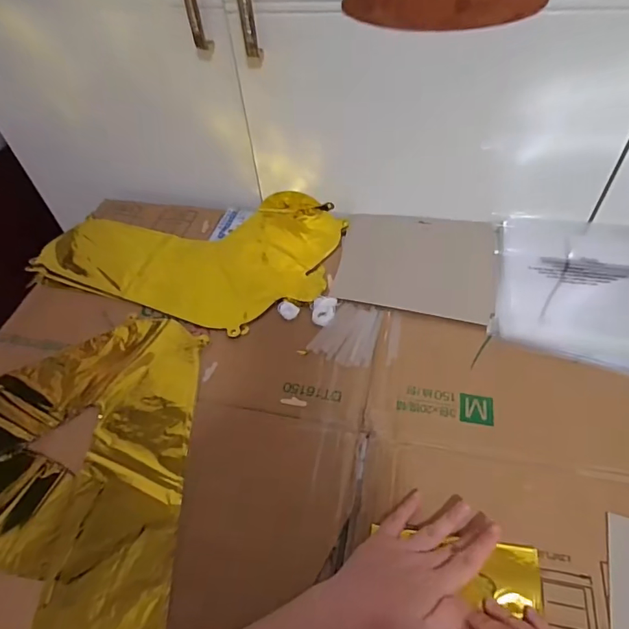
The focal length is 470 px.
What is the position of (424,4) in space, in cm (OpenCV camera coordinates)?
(11.1, -31.4, 47.4)

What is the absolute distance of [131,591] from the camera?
15.58 inches

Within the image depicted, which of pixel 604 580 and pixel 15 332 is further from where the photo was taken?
pixel 15 332

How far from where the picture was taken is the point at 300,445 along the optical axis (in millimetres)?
465

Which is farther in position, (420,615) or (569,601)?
(569,601)

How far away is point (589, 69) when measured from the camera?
0.560 metres

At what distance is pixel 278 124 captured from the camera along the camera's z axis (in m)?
0.607

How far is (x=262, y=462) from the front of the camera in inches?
17.85

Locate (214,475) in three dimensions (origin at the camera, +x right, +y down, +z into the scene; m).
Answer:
(-0.096, 0.154, 0.447)

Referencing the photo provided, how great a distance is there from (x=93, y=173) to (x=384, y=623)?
908 millimetres

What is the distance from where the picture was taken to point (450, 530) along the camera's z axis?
15.67 inches

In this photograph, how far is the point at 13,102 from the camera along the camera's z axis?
2.622 ft

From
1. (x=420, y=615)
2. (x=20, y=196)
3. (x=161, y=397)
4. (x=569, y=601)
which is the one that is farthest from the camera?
(x=20, y=196)

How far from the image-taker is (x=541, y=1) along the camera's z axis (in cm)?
44.7

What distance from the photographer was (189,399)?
1.663 ft

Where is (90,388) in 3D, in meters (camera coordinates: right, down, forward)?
(-0.249, 0.083, 0.520)

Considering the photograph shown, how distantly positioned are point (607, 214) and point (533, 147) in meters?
0.132

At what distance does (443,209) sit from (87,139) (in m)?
0.647

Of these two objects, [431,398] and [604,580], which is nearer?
[604,580]

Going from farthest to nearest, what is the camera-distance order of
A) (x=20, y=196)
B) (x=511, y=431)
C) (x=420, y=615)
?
(x=20, y=196) > (x=511, y=431) > (x=420, y=615)

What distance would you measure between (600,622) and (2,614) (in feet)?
2.322

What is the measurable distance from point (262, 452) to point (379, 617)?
17.6 centimetres

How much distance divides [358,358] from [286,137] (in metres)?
0.314
